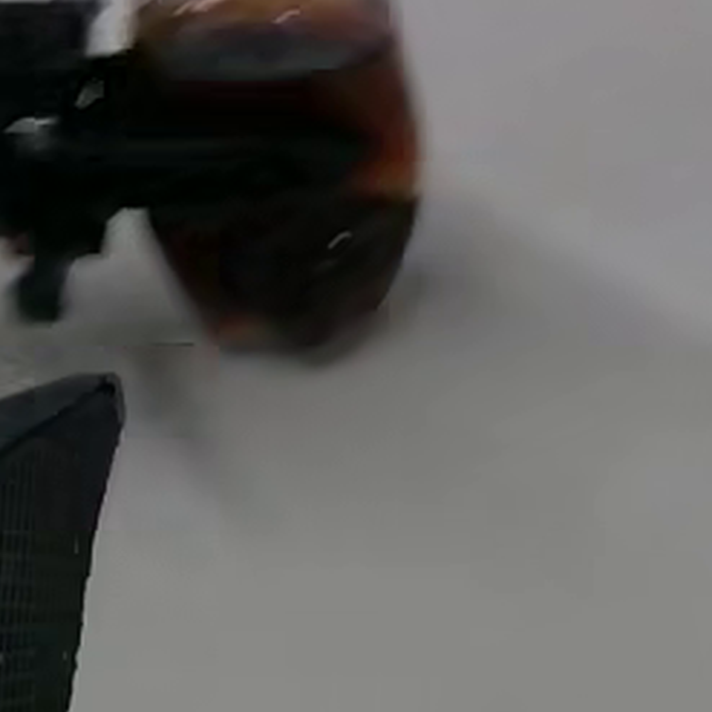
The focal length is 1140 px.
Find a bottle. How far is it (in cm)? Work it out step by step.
Pixel: (266, 18)
Endpoints: (153, 69), (398, 51)
Apparent span = √((398 − 153)² + (69 − 51)²) = 246 px
Actual span ≈ 6.0 cm
Distance = focal length × actual span ÷ apparent span = 1140 × 6.0 ÷ 246 = 27.8 cm
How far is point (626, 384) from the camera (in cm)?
31.2
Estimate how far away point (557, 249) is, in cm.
35.2
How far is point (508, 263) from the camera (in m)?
0.350
